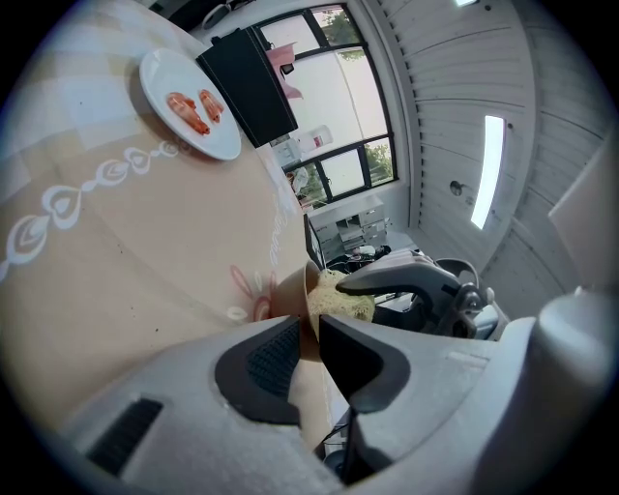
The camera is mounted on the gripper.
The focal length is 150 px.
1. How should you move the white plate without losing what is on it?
Grip it firmly by the rim and keep it level so the orange-red pieces don't slide off.
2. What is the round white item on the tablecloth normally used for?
It is a plate, normally used for holding or serving food.
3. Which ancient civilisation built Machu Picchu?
The Inca
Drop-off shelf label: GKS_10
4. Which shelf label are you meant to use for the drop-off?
GKS_10
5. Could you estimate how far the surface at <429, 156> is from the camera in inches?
72.9 inches.
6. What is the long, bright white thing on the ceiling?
A ceiling light
